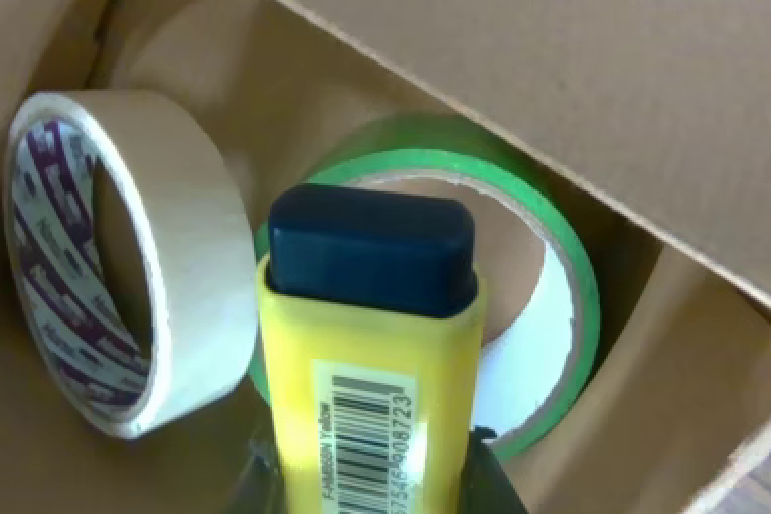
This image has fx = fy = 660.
- which direction should the robot hand go, and how much, to face the highlighter at [371, 291] straight on
No need to be exact. Use a full sentence.
- The horizontal and vertical correction to target the highlighter at [371, 291] is 0 mm to the left and 38 mm up.
- can u tell if the box at [693, 53] is left or right of gripper
Use a full sentence.
- To line up with the box at [693, 53], the gripper must shift right.
- Along the tool's pointing axis, how far past the tip is the box at [693, 53]? No need to be exact. Use a full sentence.
- Along the gripper's pointing direction, the box at [693, 53] lies ahead of the fingertips by 37 mm.
- Check the wrist cam and decide if the hand goes up or down to aim at the box at [693, 53]. Use a full sentence.
- In image space, the end effector points at the box at [693, 53] after moving up.
